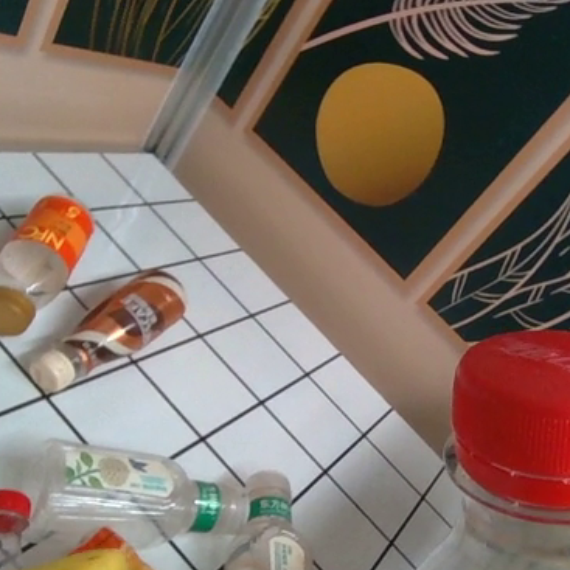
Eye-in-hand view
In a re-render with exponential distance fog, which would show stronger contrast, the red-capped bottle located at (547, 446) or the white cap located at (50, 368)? the red-capped bottle
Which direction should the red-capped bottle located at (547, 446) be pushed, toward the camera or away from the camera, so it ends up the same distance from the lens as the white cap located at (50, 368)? away from the camera
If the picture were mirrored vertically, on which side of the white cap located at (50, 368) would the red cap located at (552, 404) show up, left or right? right
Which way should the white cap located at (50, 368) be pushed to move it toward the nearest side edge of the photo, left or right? left
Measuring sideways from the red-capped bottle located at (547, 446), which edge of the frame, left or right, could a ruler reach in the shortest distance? right
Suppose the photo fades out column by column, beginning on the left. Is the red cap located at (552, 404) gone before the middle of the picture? no
